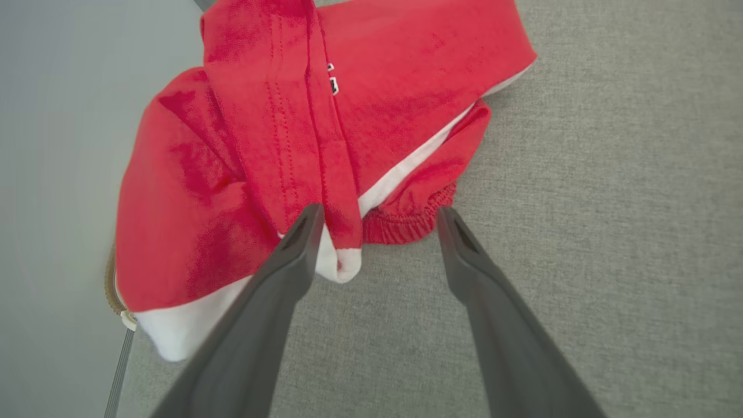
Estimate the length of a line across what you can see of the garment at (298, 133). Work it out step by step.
True size: about 19.8 cm
Edges: (117, 219), (522, 27)
Apparent size = sqrt((522 - 117)^2 + (219 - 27)^2) = 448 px
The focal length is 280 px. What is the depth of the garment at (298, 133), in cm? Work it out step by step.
Depth = focal length * true size / apparent size = 280 * 19.8 / 448 = 12.4 cm
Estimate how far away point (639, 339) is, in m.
0.112
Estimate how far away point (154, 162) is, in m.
0.117
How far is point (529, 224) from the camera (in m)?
0.134
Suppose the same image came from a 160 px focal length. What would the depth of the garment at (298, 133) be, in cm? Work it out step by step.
Depth = focal length * true size / apparent size = 160 * 19.8 / 448 = 7.1 cm
